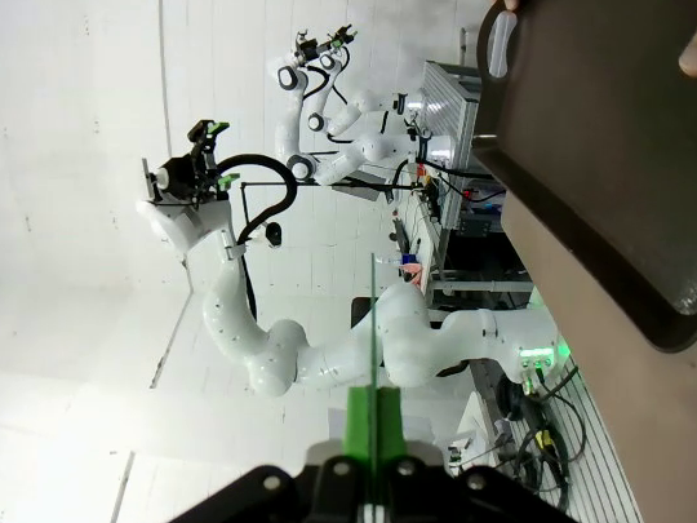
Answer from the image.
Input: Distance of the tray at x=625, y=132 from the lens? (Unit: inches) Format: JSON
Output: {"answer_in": 12.2}
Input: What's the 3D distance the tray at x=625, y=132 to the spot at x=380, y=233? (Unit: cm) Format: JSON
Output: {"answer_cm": 334.0}
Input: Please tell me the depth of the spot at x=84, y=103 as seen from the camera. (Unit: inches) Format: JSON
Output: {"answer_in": 117.4}
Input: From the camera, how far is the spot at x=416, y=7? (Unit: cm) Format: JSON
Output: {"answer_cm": 284.3}
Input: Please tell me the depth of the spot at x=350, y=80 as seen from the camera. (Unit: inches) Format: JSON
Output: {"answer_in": 122.3}
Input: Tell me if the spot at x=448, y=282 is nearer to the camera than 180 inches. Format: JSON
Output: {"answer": true}
